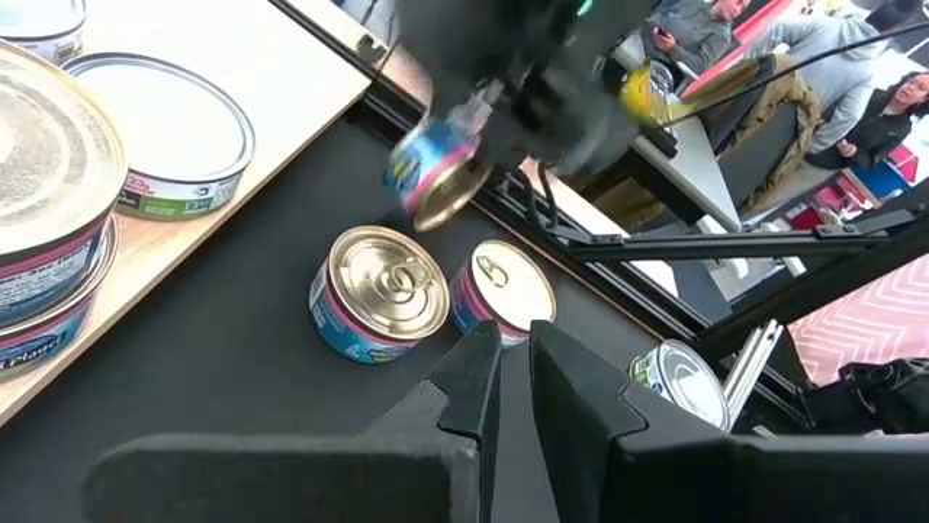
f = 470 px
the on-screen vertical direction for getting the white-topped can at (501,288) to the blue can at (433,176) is up
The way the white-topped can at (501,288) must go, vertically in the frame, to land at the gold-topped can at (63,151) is up.
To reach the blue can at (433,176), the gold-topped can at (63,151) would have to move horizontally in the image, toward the right.
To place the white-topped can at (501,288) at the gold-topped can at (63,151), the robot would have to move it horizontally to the left in the image.
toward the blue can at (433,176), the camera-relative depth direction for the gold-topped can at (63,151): farther
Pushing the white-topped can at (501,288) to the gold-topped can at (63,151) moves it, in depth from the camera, closer
